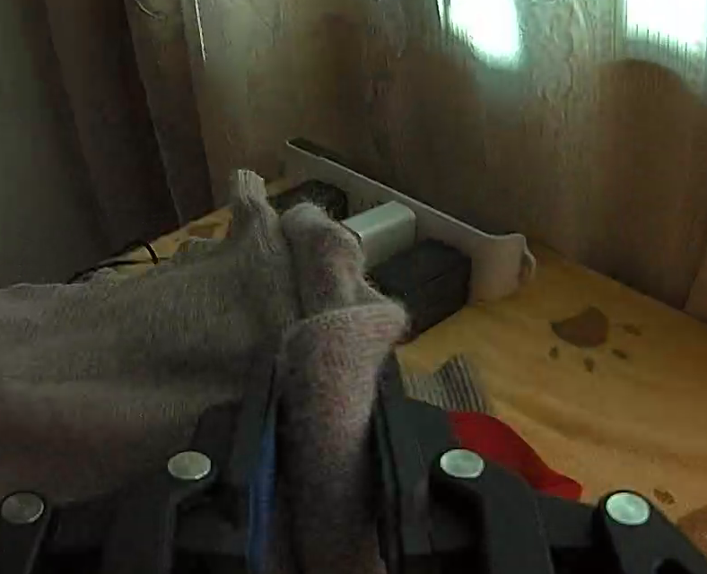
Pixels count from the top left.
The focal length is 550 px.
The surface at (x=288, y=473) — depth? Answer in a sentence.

Relative to the camera, the surface at (x=288, y=473) sits at a depth of 93 mm.

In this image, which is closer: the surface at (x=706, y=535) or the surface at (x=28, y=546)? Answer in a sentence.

Of the surface at (x=706, y=535) and the surface at (x=28, y=546), the lower depth value goes to the surface at (x=28, y=546).

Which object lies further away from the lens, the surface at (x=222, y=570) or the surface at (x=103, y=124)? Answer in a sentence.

Comparing the surface at (x=103, y=124) and the surface at (x=222, y=570), the more distant object is the surface at (x=103, y=124).

